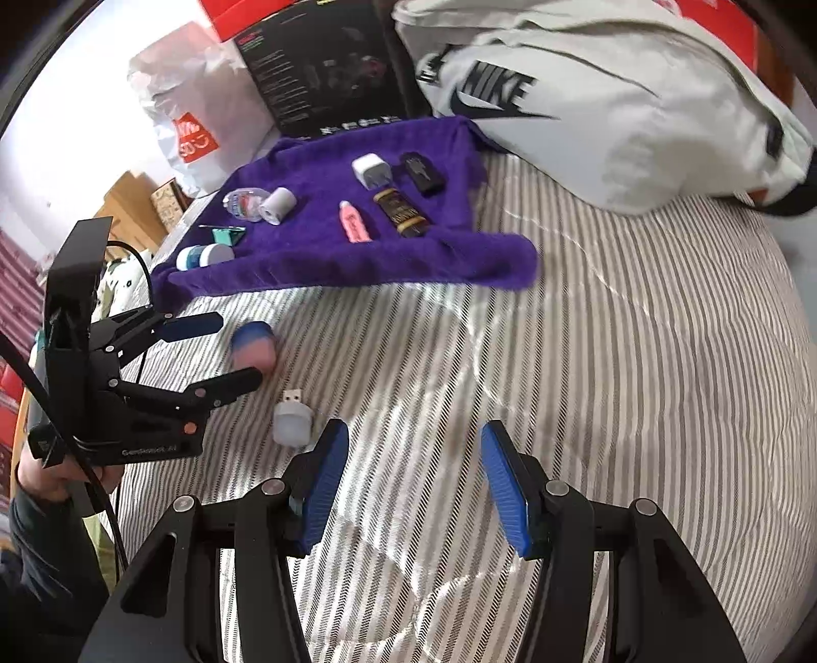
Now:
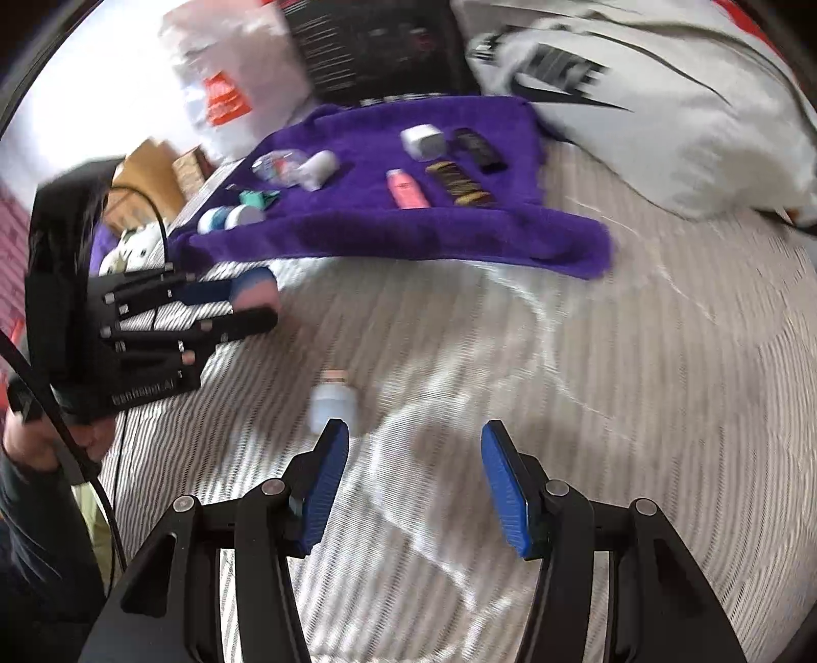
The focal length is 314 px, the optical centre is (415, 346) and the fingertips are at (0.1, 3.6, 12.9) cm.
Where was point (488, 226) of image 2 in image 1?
[419, 253]
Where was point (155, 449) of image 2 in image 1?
[154, 472]
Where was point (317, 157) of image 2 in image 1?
[276, 195]
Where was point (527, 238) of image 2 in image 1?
[453, 261]
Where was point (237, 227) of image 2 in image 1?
[210, 265]
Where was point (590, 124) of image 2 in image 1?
[525, 136]
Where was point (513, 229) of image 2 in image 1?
[439, 255]
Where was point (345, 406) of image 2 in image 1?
[302, 421]
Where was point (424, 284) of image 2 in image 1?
[368, 308]
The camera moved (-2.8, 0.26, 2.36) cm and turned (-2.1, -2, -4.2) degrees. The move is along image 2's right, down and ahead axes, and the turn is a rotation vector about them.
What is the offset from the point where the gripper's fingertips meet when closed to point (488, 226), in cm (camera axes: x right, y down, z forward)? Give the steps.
In image 1: (419, 253)
Lens distortion: too large to triangulate
Depth by eye ≈ 15.6 cm
Right of the camera ≈ 3.9 cm
Down from the camera ≈ -6.4 cm
Offset = (right, down, depth) - fingertips = (3.9, -6.4, 15.6) - (0.1, 3.6, 12.9) = (3.8, -10.0, 2.7) cm
Between the fingers? no
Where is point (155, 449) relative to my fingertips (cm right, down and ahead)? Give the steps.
In image 1: (154, 472)
Lens distortion: too large to triangulate
Depth by eye ≈ 17.9 cm
Right of the camera ≈ -21.1 cm
Down from the camera ≈ 8.4 cm
Offset = (right, down, depth) - fingertips = (-21.1, 8.4, 17.9) - (0.1, 3.6, 12.9) = (-21.2, 4.8, 5.0) cm
Between the fingers? no
